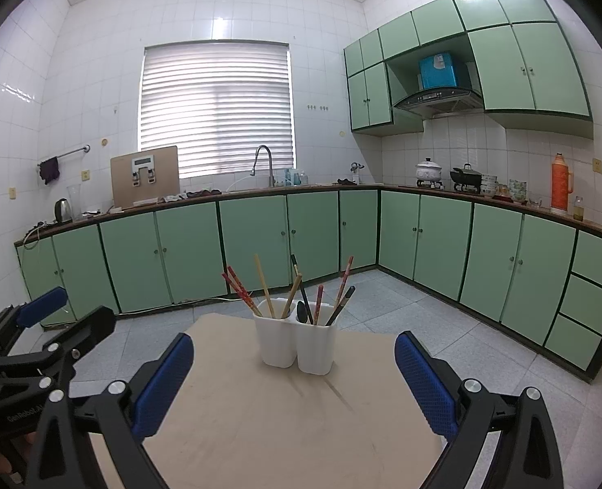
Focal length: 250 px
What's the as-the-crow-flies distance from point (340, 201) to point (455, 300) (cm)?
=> About 118.4 cm
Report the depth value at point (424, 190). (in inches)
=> About 65.8 in
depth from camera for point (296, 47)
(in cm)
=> About 205.1 cm
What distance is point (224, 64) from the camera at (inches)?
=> About 73.0 in
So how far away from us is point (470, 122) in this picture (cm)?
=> About 159.4 cm
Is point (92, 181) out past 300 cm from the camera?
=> No
